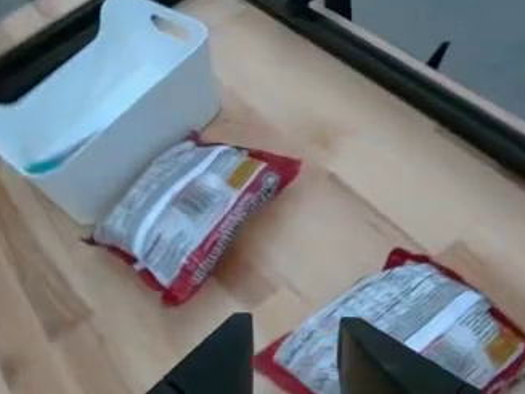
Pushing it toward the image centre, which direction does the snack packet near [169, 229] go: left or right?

Right

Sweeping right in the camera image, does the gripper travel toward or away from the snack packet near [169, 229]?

Away from

